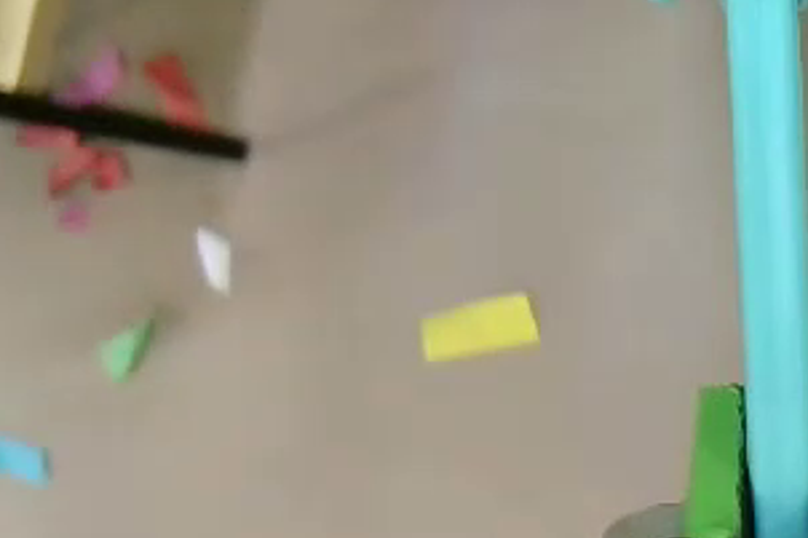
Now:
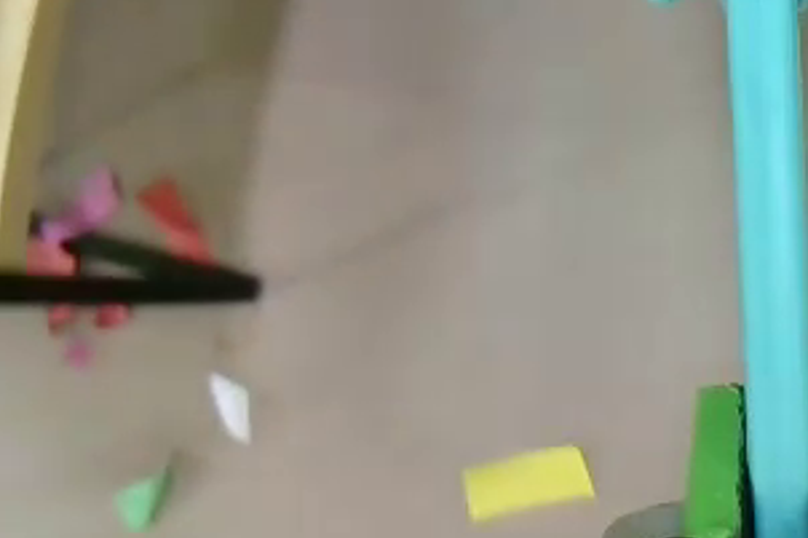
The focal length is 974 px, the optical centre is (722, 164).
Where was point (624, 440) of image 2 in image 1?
[567, 290]
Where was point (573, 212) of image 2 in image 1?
[532, 83]
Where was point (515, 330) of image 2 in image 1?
[474, 188]
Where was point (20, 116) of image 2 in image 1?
out of view
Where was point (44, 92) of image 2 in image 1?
out of view
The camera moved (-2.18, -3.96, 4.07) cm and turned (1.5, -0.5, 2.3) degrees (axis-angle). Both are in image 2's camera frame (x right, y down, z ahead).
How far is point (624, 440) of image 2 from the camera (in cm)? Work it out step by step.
Match in image 1: (567, 290)
Lens distortion: too large to triangulate
Depth by eye ≈ 36.2 cm
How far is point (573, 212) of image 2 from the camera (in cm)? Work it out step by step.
Match in image 1: (532, 83)
Lens distortion: small
Corrected for the turn = (532, 83) rotated by (-1.5, 0.5, -2.3) degrees = (539, 116)
Parallax in y = 116 − 212 = -96 px
Pixels from centre = 116 − 164 = -48 px
Depth = (focal length × move down − pixels from centre × move ahead) ÷ parallax = (974 × (-3.96) − (-48) × 4.07) ÷ (-96) = (-3857.04 − (-195.36)) ÷ (-96) = -3661.68 ÷ (-96) = 38.1 cm
